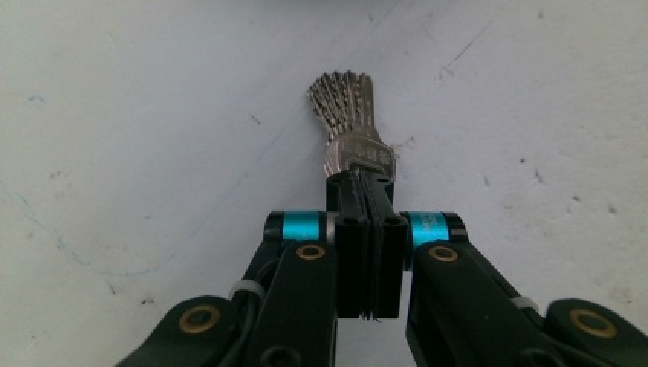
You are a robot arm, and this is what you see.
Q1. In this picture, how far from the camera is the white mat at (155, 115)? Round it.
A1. Around 14 centimetres

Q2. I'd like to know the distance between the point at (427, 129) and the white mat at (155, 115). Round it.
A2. Around 11 centimetres

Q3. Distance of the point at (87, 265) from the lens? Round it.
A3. Around 13 centimetres

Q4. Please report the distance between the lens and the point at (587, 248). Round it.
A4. Around 13 centimetres

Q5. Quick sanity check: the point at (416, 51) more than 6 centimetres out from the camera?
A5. Yes

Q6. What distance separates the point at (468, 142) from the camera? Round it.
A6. Around 13 centimetres

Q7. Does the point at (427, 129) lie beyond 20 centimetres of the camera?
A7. No

